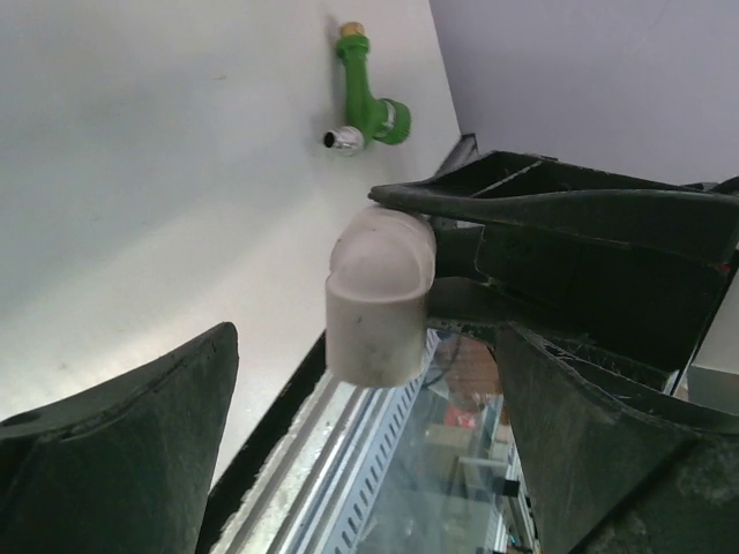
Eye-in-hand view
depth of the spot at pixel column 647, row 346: 17.2 cm.
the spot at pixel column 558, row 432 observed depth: 9.9 cm.
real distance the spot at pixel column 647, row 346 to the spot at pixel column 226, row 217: 21.3 cm.
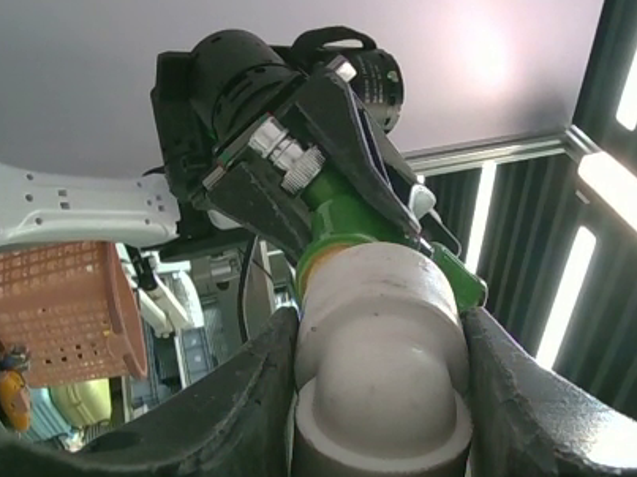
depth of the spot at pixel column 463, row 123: 94.8 cm.
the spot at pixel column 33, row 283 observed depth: 89.5 cm.
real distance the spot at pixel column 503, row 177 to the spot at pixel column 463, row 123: 294.7 cm.
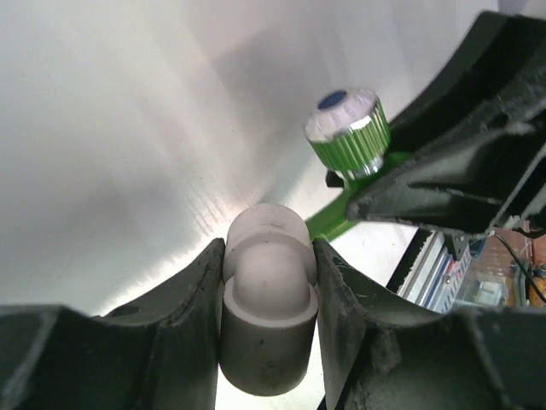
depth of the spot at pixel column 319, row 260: 12.7 cm.
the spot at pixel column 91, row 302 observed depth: 13.7 cm.
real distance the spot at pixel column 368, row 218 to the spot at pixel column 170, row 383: 12.7 cm.
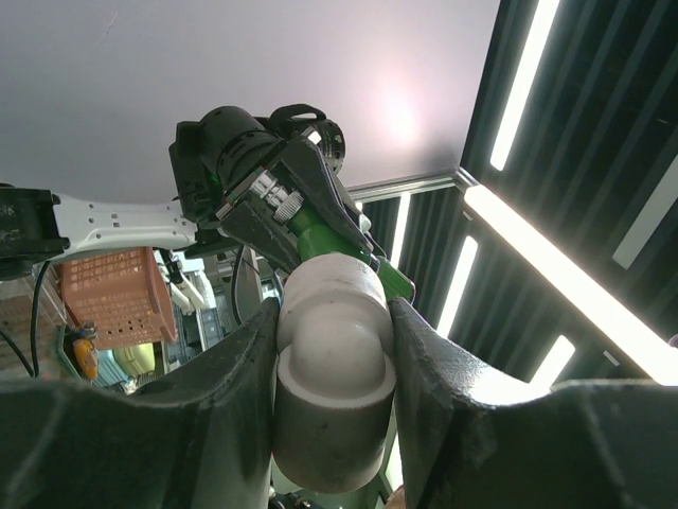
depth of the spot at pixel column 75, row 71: 60.9 cm.
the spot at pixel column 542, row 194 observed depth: 229.8 cm.
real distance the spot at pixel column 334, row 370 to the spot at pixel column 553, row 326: 290.8 cm.
